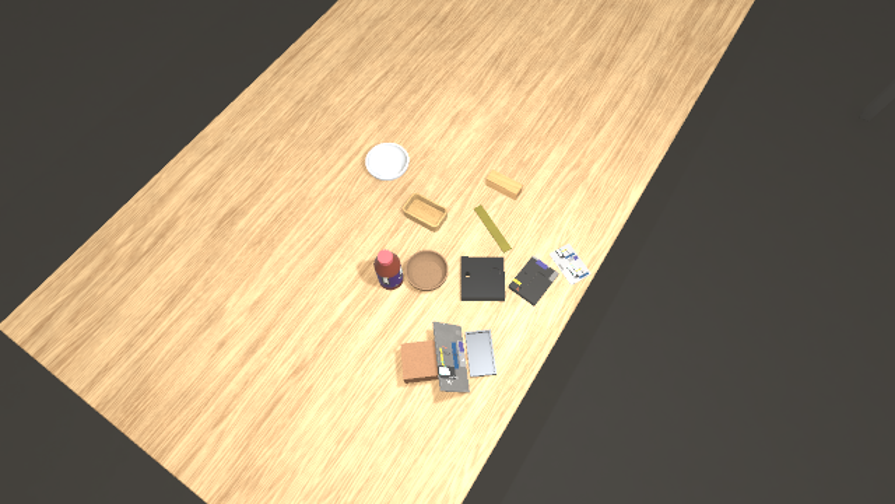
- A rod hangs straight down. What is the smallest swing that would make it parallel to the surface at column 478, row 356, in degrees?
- About 89°.
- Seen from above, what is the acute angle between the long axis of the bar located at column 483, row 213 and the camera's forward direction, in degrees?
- About 28°.
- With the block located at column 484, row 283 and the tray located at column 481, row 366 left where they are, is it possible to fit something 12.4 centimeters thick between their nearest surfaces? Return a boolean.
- False
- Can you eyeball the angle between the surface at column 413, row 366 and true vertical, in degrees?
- About 90°.
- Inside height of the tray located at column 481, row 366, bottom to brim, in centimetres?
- About 0.8 centimeters.
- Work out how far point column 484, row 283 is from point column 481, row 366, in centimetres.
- About 17.2 centimeters.
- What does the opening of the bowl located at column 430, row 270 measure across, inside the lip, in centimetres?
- About 8.6 centimeters.
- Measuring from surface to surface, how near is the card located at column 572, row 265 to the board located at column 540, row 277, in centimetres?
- About 1.1 centimeters.
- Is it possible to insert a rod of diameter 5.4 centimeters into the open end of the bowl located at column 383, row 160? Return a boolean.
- True
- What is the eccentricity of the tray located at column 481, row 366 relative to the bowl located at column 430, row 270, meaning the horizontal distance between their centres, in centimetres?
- About 20.7 centimeters.
